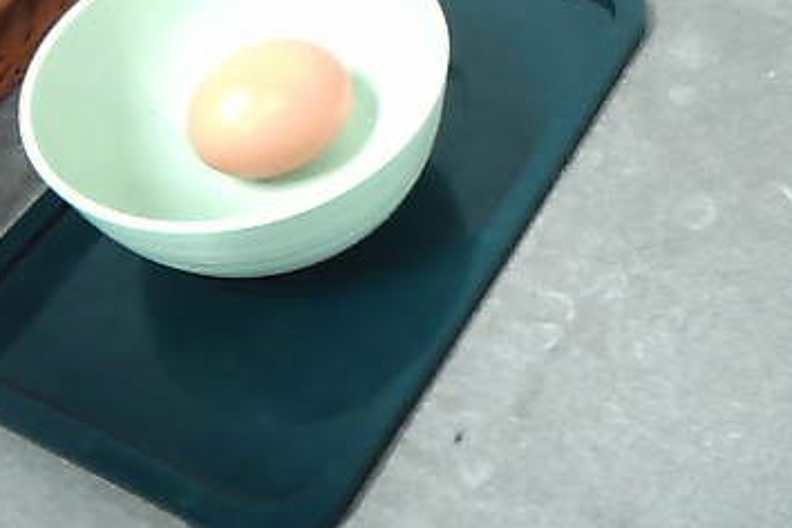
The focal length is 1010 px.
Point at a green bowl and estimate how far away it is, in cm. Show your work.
Pixel: (119, 66)
Edges: (24, 78), (438, 120)
Apparent span = sqrt((438 - 24)^2 + (120 - 78)^2) = 416 px
True span ≈ 12.9 cm
Depth = focal length * true span / apparent span = 1010 * 12.9 / 416 = 31.3 cm
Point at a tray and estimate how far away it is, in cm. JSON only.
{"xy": [242, 401], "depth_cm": 31.8}
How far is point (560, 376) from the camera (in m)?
0.320
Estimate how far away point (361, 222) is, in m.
0.307
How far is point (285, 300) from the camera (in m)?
0.338
